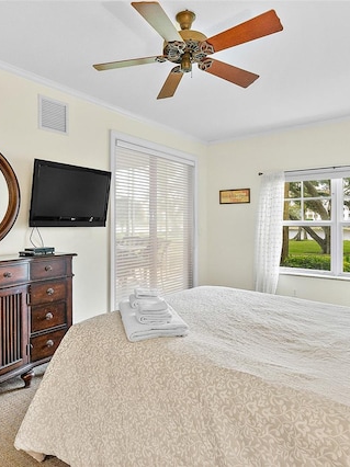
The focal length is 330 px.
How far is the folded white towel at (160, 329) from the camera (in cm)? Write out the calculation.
Opposite edges: (123, 330), (186, 323)
Actual span ≈ 33.3 cm
Apparent span = sqrt((186 - 123)^2 + (330 - 323)^2) = 63 px
Distance = focal length * actual span / apparent span = 330 * 33.3 / 63 = 174.4 cm
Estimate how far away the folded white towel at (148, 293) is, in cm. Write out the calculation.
Opposite edges: (133, 294), (160, 294)
Actual span ≈ 17.3 cm
Apparent span = 160 - 133 = 27 px
Distance = focal length * actual span / apparent span = 330 * 17.3 / 27 = 211.4 cm
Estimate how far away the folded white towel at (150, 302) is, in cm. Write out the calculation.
Opposite edges: (129, 303), (167, 304)
Actual span ≈ 21.3 cm
Apparent span = sqrt((167 - 129)^2 + (304 - 303)^2) = 38 px
Distance = focal length * actual span / apparent span = 330 * 21.3 / 38 = 185.0 cm
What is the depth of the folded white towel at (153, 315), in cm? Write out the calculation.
Opposite edges: (136, 319), (172, 315)
Actual span ≈ 20.3 cm
Apparent span = sqrt((172 - 136)^2 + (319 - 315)^2) = 36 px
Distance = focal length * actual span / apparent span = 330 * 20.3 / 36 = 186.1 cm
